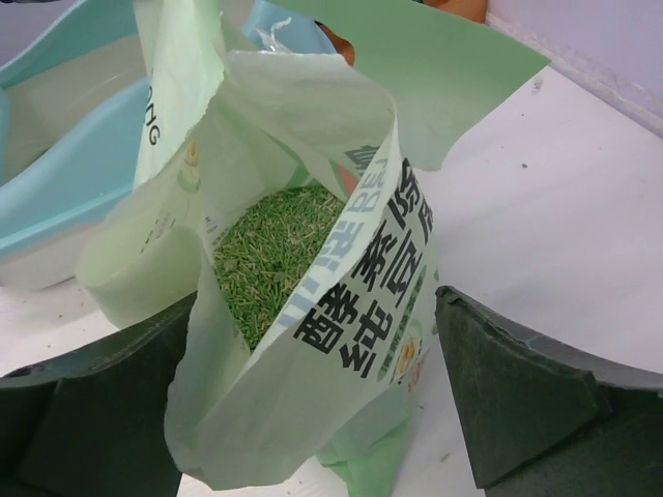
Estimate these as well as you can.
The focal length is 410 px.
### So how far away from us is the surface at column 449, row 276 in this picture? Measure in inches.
13.9

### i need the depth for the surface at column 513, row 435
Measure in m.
0.089

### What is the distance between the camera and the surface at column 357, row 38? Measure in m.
0.154

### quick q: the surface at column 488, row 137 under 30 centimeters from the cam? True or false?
False

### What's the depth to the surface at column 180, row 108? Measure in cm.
13.0

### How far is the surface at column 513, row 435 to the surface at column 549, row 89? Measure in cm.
49.0

